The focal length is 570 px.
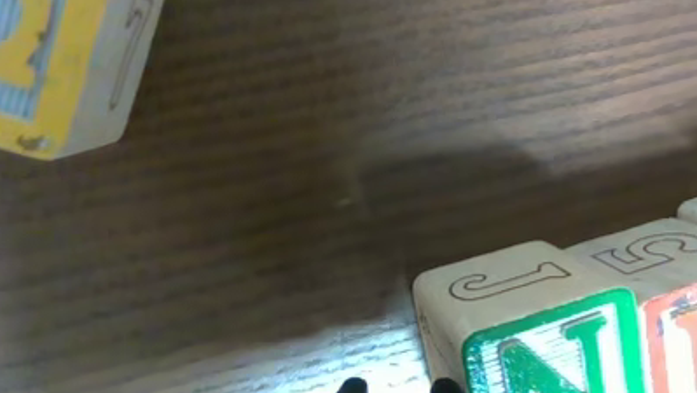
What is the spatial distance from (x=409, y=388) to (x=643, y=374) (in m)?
0.047

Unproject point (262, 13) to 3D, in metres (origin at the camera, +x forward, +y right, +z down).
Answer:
(0.100, -0.014, -0.031)

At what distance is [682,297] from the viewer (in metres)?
0.085

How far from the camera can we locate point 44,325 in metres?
0.103

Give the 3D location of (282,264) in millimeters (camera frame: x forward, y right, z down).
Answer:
(107, -12, 13)

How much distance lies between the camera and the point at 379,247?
0.109 meters

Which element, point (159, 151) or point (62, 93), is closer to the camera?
point (62, 93)

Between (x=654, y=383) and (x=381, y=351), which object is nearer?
(x=654, y=383)

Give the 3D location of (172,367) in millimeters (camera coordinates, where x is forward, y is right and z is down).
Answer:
(108, -33, 32)

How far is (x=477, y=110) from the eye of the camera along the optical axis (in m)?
0.107

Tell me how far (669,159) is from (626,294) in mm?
46

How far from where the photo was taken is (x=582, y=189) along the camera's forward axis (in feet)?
0.370

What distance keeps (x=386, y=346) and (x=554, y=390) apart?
38 mm

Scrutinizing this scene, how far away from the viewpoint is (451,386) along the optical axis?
0.086m

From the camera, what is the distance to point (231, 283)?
10.6 cm

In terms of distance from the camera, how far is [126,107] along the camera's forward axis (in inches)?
3.73

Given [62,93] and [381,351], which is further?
[381,351]

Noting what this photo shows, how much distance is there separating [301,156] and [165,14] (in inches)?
1.28

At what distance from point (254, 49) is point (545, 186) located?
0.062 metres

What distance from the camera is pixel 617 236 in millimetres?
113

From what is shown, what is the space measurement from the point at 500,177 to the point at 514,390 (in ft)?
0.141
